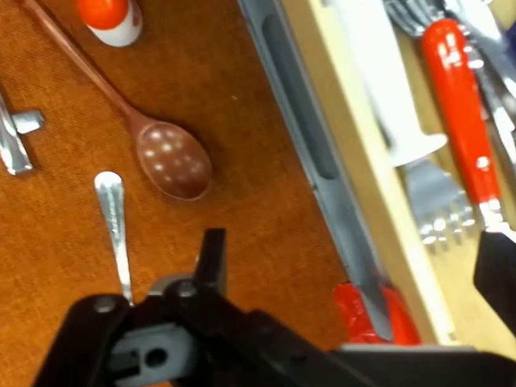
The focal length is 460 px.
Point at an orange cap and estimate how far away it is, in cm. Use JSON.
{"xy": [103, 4], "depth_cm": 24.8}
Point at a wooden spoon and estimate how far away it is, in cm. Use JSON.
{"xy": [172, 156], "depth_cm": 30.5}
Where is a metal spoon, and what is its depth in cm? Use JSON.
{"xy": [108, 184], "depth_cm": 31.5}
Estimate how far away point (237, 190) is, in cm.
32.8
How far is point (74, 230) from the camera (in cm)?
31.7
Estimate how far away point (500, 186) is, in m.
0.217
